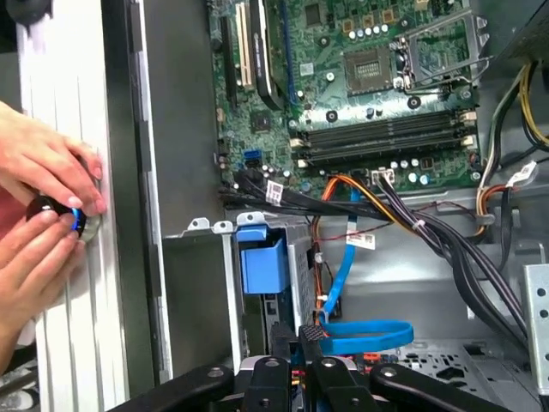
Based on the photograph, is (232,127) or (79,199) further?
(79,199)

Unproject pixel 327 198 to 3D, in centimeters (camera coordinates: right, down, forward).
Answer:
(4.6, -0.9, 28.8)

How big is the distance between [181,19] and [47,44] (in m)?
0.29

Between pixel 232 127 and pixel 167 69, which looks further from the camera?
pixel 232 127

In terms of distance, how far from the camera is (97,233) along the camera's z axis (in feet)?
1.40

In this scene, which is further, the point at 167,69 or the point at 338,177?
the point at 338,177

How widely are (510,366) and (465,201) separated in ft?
0.46

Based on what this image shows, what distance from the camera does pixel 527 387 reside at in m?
0.24

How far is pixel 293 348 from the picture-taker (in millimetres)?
145

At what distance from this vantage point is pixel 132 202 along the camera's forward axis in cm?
20.6

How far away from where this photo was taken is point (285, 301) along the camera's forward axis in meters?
0.21

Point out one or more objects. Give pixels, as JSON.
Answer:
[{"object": "thin flat blue data cable", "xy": [370, 334]}]

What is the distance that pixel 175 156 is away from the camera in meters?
0.25

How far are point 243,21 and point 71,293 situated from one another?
1.282 ft

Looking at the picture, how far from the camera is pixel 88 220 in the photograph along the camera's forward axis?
411 millimetres

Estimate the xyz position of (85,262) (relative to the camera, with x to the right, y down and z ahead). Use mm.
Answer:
(-239, 67, 432)

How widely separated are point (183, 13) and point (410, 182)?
0.829 ft

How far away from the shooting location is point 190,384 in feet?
0.33
